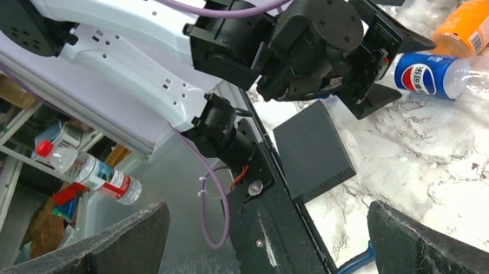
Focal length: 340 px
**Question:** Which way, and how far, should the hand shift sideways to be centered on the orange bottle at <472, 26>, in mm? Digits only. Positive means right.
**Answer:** +253

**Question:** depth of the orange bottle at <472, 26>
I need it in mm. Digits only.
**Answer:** 431

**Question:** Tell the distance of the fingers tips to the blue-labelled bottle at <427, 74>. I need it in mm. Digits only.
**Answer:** 369

